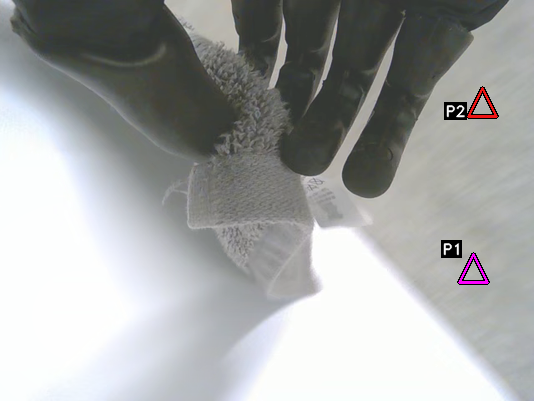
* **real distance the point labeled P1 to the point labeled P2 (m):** 0.27
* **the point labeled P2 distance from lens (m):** 0.51
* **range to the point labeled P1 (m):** 0.55
